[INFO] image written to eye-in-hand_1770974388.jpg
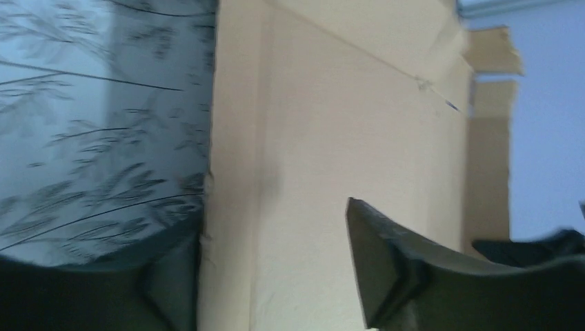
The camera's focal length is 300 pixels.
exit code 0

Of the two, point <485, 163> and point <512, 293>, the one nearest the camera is point <512, 293>.
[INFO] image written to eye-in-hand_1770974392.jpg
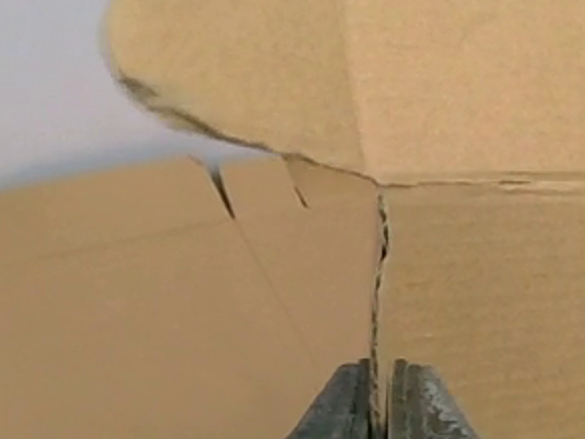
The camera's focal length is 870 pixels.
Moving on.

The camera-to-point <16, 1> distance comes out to fifty-nine centimetres.
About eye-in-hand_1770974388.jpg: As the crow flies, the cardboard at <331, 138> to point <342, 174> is three centimetres.
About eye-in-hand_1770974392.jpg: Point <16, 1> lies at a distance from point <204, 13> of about forty-eight centimetres.
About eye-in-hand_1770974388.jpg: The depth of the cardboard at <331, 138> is twenty-two centimetres.
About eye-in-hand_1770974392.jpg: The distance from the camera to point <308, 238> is sixty-three centimetres.
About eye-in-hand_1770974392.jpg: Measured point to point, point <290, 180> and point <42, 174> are eighteen centimetres apart.
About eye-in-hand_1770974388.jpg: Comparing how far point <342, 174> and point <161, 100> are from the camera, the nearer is point <161, 100>.
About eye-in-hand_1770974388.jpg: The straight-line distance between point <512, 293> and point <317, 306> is nineteen centimetres.
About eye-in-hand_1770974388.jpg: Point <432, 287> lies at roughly six centimetres from the camera.
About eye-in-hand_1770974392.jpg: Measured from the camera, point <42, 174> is sixty-six centimetres away.
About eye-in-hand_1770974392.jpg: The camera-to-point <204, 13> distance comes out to fifteen centimetres.
